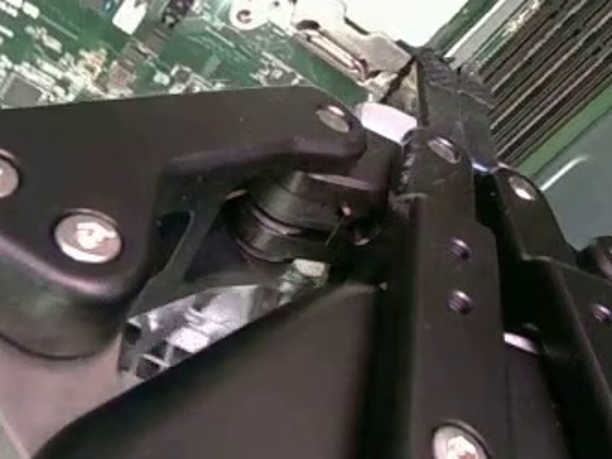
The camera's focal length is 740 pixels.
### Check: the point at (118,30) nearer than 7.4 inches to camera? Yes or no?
No

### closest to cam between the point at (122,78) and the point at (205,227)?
The point at (205,227)

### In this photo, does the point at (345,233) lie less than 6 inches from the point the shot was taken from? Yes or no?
Yes

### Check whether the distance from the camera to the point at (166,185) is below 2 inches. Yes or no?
No

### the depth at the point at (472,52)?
9.1 inches

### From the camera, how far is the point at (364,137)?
4.4 inches

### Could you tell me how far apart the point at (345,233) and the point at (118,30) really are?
6.3 inches

